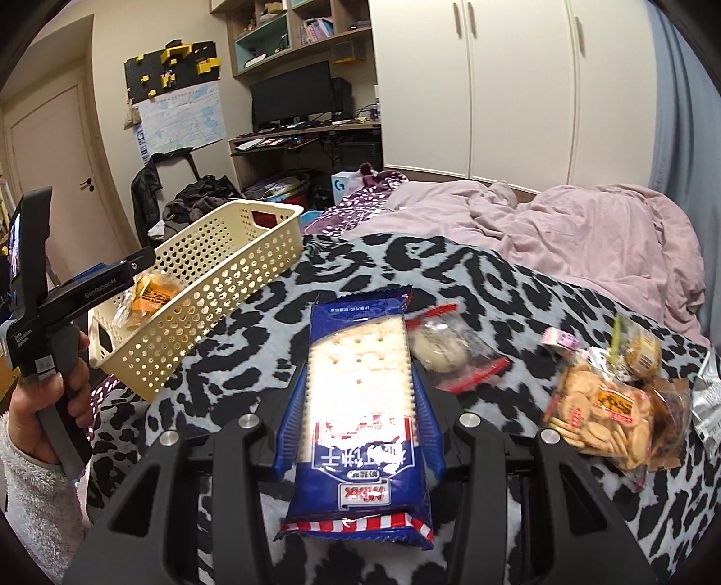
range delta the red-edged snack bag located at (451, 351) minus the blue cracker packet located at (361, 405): 7.4cm.
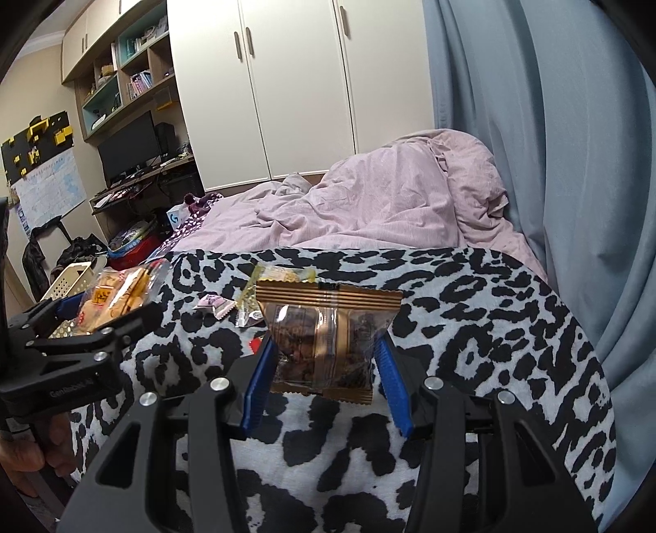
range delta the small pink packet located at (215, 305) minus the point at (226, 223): -55.8cm.
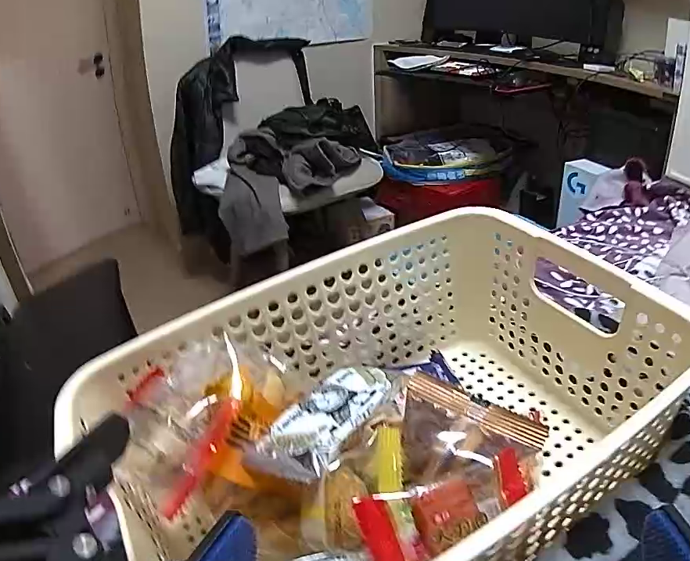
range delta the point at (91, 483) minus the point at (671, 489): -2.7cm.
